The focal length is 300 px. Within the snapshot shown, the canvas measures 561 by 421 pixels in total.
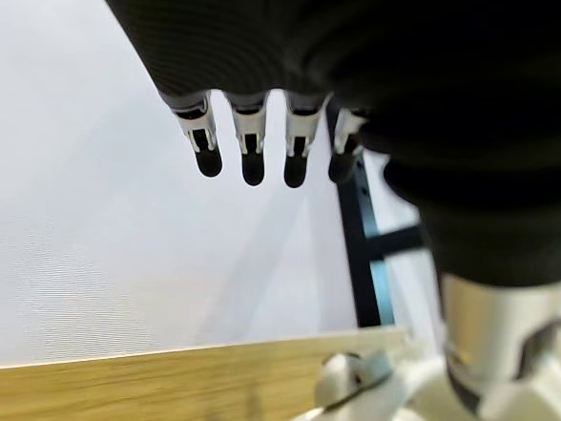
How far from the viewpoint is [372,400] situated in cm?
13.2

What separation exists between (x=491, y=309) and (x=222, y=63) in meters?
0.08

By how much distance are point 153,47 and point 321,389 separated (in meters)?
0.15

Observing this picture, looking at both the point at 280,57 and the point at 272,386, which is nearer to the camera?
the point at 280,57

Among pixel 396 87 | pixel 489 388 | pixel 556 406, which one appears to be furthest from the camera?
pixel 556 406

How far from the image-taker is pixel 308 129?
0.12 meters

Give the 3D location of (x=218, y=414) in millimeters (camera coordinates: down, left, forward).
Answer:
(89, 27, 125)

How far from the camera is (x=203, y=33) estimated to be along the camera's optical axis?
6.1 cm

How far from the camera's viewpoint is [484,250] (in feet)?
0.19

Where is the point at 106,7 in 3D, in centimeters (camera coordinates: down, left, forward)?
(-16.9, 14.4, 26.3)

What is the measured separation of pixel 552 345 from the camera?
7.2cm

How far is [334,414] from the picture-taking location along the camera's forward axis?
12.8 cm

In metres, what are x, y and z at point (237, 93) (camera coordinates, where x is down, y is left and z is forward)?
(-0.030, 0.011, 0.079)

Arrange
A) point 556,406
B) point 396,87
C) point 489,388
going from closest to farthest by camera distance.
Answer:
point 396,87 < point 489,388 < point 556,406

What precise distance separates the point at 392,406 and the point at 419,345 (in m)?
0.19

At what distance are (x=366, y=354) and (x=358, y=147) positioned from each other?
132 millimetres

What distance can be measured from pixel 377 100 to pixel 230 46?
0.108ft

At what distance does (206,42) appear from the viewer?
6.4 centimetres

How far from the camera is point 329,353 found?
166mm

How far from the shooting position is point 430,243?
0.07 m

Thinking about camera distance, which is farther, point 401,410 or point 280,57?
point 401,410

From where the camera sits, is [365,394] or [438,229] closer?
[438,229]

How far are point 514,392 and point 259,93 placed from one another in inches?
4.56
